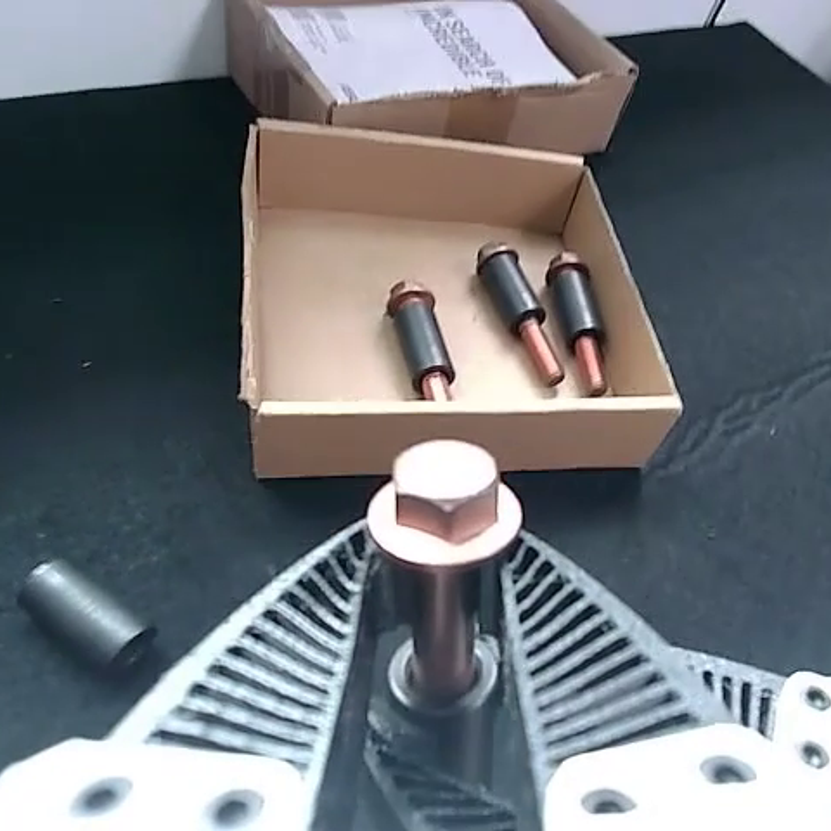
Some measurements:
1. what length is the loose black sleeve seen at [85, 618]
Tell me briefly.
It's 1.5 in long.
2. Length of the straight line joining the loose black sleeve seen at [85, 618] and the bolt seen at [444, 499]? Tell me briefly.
About 6.3 in apart.
